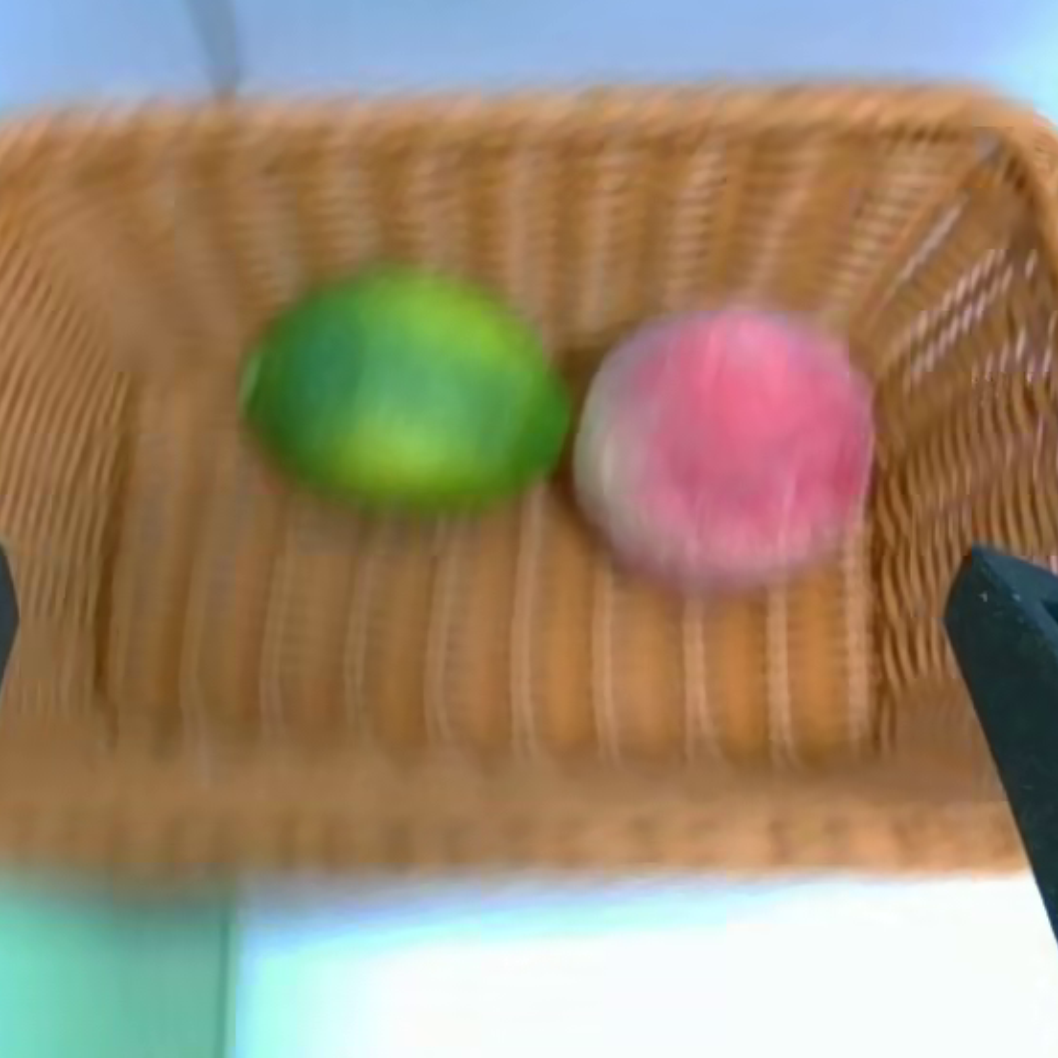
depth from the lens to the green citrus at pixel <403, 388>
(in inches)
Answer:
12.2in
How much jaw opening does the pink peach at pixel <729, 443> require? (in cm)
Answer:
7.3cm
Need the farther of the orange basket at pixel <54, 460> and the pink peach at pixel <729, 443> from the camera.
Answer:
the orange basket
